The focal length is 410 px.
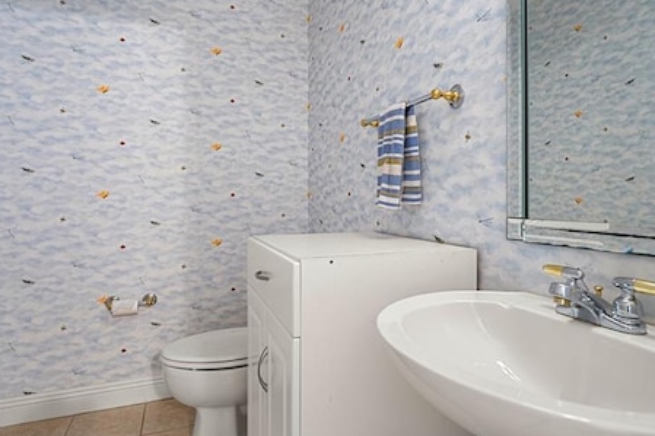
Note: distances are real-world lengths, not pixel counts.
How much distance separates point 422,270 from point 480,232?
0.72ft

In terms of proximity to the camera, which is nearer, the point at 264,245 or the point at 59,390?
the point at 264,245

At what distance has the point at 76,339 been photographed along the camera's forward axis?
2.11 metres

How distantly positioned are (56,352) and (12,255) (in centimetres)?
51

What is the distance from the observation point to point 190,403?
68.0 inches

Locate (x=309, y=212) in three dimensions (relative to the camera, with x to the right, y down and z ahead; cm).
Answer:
(-10, -4, 243)

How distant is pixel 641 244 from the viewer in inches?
29.2

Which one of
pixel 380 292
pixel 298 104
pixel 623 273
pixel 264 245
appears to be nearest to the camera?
pixel 623 273

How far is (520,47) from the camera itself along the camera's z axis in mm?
979

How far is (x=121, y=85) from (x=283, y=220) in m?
1.10

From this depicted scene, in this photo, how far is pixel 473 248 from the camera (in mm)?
1142

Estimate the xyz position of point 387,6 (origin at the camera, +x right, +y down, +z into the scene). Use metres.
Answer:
(0.23, -0.82, 1.55)

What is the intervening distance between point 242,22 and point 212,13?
0.17 m

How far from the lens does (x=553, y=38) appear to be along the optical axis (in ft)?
3.04

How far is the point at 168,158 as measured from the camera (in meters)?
2.20

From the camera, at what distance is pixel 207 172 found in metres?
2.27

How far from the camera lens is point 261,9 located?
7.63 feet

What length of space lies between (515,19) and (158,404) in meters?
2.33

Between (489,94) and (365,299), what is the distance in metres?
0.65

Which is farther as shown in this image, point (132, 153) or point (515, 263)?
point (132, 153)

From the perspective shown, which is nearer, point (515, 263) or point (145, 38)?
point (515, 263)

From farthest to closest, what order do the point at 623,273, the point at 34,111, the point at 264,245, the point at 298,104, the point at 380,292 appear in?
the point at 298,104 → the point at 34,111 → the point at 264,245 → the point at 380,292 → the point at 623,273

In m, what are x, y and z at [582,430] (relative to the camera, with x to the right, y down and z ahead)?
(0.27, 0.22, 0.42)
